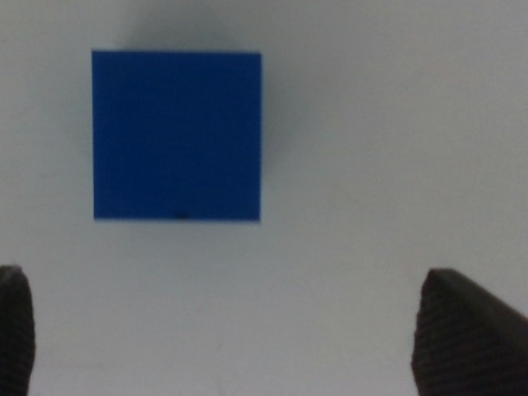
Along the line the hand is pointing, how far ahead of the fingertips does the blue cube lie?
Approx. 8.1 cm
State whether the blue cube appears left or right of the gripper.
Left
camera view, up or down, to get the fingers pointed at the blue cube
Up
